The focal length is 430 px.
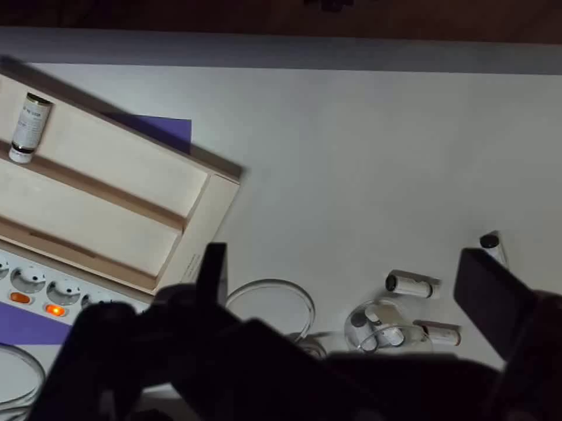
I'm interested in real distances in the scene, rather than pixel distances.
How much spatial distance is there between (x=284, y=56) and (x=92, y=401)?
0.456 meters

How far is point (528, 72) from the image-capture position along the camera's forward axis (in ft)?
1.742

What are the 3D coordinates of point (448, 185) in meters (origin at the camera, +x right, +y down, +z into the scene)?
(0.221, -0.034, 0.579)

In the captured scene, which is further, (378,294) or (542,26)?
(542,26)

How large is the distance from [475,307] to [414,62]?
0.421m

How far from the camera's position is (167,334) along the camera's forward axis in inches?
4.34

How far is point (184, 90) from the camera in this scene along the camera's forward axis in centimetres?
47.3

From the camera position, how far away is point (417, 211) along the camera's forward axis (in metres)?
0.588

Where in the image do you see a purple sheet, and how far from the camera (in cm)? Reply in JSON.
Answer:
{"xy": [24, 322], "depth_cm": 56.2}

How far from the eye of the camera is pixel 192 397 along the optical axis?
0.356 ft

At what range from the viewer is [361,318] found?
25.20 inches

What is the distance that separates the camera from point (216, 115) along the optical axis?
49.1 centimetres

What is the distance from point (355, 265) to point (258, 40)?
325mm

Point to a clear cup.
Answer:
(414, 346)

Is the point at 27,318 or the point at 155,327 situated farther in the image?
the point at 27,318

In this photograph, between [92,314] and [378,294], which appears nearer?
[92,314]

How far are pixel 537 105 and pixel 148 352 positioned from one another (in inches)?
23.21

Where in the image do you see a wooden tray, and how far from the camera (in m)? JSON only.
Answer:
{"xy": [82, 208], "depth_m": 0.506}

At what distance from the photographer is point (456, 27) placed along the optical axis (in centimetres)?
125.4

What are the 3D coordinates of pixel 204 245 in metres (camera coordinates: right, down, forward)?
(-0.095, 0.043, 0.531)
